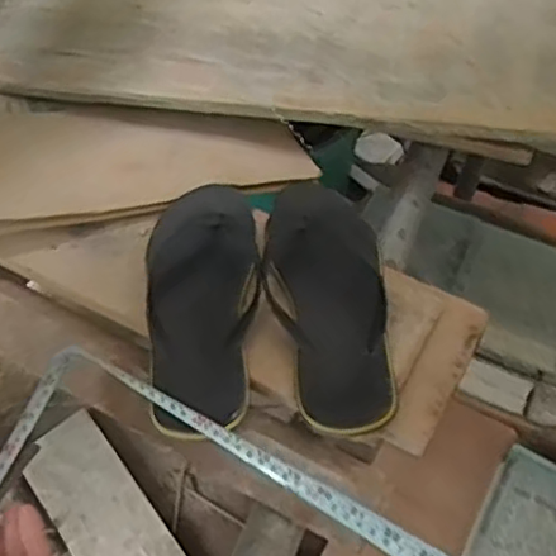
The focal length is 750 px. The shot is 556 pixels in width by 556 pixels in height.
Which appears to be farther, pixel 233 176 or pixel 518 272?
pixel 518 272

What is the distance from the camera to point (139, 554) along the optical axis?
4.589ft

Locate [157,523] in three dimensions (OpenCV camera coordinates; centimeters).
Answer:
(-22.5, 45.9, 143.7)

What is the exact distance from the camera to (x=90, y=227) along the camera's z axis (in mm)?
754

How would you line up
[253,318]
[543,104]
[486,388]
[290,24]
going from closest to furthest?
[253,318]
[543,104]
[290,24]
[486,388]

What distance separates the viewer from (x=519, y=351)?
3.897 feet

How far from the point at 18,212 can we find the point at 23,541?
318 millimetres

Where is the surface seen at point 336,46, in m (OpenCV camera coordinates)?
(0.067, -0.265, 0.841)

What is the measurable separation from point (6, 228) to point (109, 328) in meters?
0.14

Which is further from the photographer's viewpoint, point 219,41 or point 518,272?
point 518,272

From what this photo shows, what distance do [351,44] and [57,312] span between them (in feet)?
1.43

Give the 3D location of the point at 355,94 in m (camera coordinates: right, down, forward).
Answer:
(0.083, -0.198, 0.794)

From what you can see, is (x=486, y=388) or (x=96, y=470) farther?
(x=96, y=470)

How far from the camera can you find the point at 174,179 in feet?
2.58

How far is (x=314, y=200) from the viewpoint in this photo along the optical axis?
712mm

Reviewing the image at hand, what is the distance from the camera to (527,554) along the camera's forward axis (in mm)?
972

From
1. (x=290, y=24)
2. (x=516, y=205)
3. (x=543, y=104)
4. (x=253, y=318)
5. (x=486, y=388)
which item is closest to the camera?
(x=253, y=318)

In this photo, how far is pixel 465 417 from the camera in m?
1.13

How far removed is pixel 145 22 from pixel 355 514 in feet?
2.10

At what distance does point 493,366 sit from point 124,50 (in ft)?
2.46

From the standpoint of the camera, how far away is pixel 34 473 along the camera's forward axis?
4.847 ft

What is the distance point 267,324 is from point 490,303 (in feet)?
2.10

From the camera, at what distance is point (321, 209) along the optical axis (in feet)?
2.29
